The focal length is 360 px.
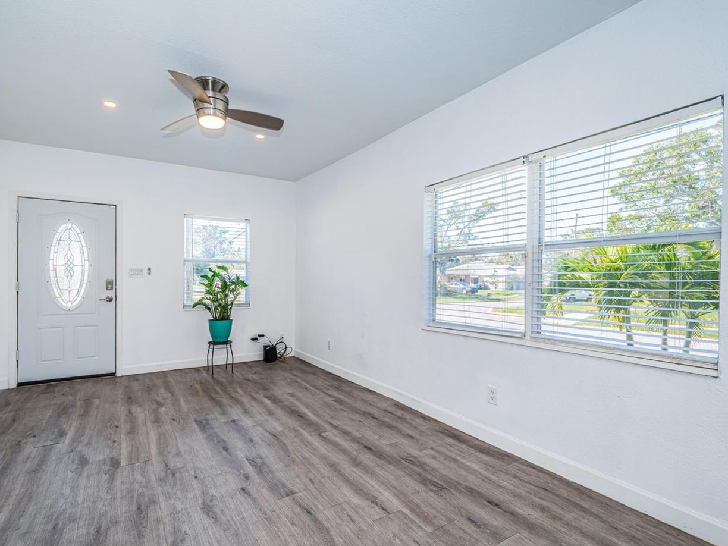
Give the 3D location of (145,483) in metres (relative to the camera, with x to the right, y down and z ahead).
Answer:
(-1.32, 1.26, 2.00)

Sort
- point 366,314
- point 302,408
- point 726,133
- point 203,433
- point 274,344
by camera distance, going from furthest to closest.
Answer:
point 274,344 > point 366,314 > point 302,408 > point 203,433 > point 726,133

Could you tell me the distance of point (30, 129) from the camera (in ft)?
10.8

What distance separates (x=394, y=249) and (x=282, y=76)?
5.96ft

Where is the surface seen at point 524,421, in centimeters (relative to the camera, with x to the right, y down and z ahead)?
(106, 101, 254)

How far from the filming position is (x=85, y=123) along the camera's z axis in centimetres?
320

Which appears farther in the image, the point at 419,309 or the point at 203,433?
the point at 419,309

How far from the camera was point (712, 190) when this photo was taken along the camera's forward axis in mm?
1909

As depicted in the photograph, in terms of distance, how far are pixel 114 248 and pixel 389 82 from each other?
12.1 ft

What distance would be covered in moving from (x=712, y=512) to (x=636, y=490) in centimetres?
28

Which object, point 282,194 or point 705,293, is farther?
point 282,194

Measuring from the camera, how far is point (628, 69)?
2.16 metres

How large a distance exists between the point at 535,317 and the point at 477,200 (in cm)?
98

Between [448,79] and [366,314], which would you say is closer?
[448,79]

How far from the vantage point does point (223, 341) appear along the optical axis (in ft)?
14.5

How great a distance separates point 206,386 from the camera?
3862 millimetres

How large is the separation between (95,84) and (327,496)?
3.28 metres

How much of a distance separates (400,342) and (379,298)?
529 mm

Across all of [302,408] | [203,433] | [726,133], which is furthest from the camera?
[302,408]

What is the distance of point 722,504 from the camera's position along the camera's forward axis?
180 cm

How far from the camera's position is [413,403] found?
11.0ft

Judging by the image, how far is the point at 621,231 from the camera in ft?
7.16

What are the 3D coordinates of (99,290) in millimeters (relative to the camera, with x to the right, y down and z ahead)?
(-3190, 213, 4020)
